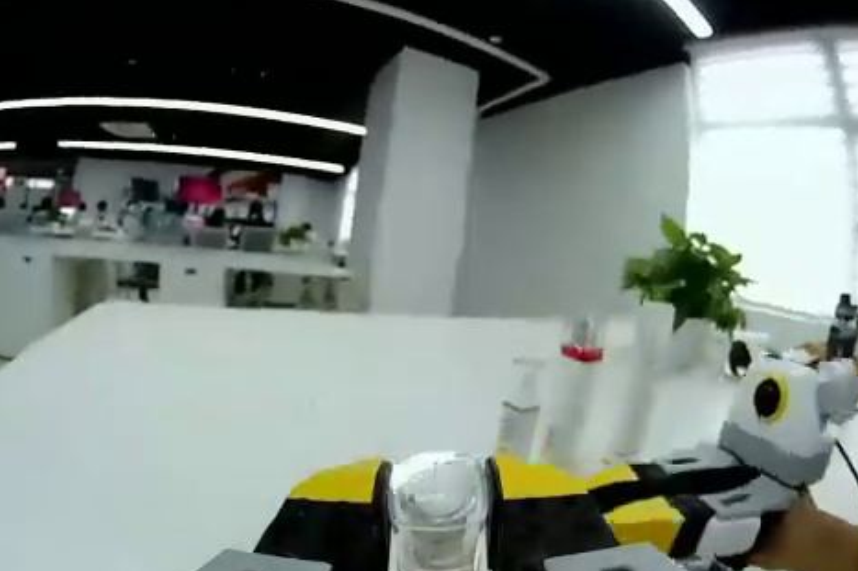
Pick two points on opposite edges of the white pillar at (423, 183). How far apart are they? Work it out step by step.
Real span ≈ 86.3 cm
Opposite edges: (359, 177), (467, 188)
Span in pixels = √((467 − 359)² + (188 − 177)²) = 109 px
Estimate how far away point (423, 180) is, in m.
2.883
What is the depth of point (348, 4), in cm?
223.9
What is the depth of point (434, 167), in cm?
290.3
